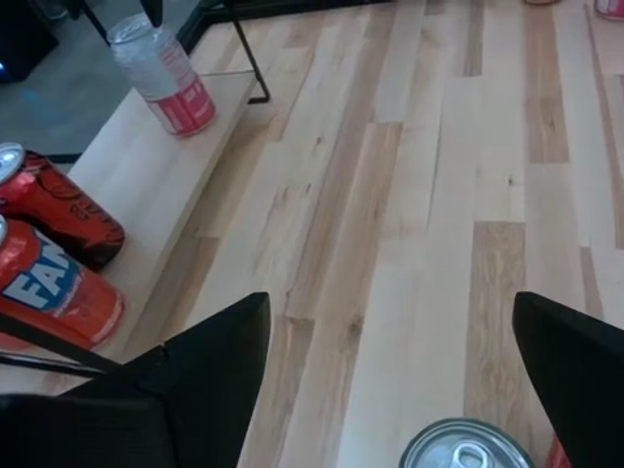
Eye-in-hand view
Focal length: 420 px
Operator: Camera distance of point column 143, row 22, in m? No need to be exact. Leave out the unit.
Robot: 0.44
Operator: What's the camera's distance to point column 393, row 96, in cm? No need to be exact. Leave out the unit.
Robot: 51
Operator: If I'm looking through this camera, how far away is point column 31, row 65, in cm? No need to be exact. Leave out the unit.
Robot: 295
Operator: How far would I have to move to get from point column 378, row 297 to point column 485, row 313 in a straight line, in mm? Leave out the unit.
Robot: 90
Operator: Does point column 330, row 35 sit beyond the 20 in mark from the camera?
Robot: yes
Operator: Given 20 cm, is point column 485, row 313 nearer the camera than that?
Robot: no
